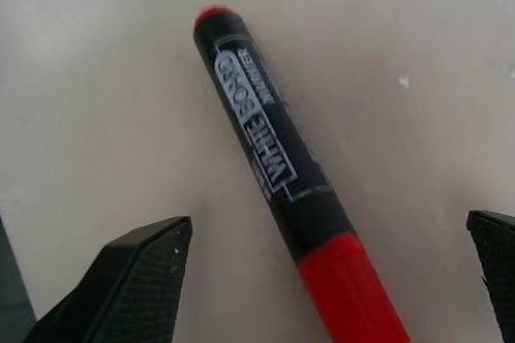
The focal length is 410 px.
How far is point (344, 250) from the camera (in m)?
0.10
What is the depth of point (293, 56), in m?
0.16
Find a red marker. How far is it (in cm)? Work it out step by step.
Pixel: (296, 188)
Edges: (270, 209), (328, 181)
Apparent size = √((328 - 270)² + (209 - 181)²) = 64 px
Physical size ≈ 1.9 cm
Depth = focal length × physical size / apparent size = 410 × 1.9 / 64 = 12.2 cm
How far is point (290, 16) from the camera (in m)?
0.16
